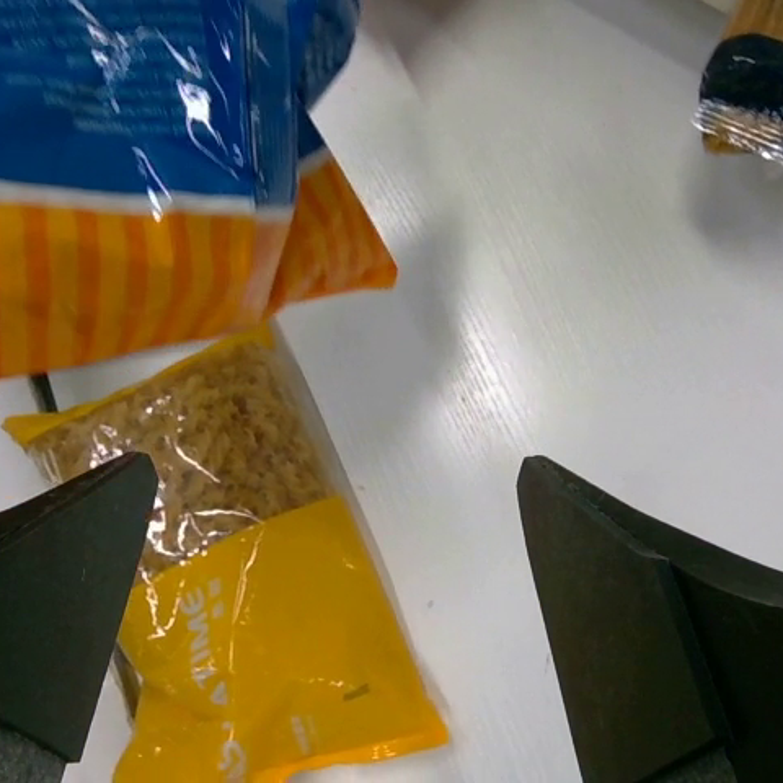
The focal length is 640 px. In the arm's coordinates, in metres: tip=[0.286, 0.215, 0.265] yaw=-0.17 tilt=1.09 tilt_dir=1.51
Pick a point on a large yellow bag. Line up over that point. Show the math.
Large yellow bag: pixel (263, 640)
Where the gripper would land: (435, 502)
Offset right in the picture ≈ -0.088 m
Offset up in the picture ≈ -0.074 m
Picture right, in the arm's axes = (cos(yaw), sin(yaw)) = (cos(-0.17), sin(-0.17)) = (0.986, -0.169)
Picture up, in the arm's axes = (-sin(yaw), cos(yaw)) = (0.169, 0.986)
Move = offset right × picture right + offset up × picture up = -0.088 × (0.986, -0.169) + (-0.074) × (0.169, 0.986) = (-0.099, -0.058) m
New position = tip + move = (0.286, 0.215) + (-0.099, -0.058) = (0.187, 0.157) m
Distance to move = √((-0.099)² + (-0.058)²) = 0.115 m
Lined up already (within 0.02 m)? 0.115 ≥ 0.02, so no
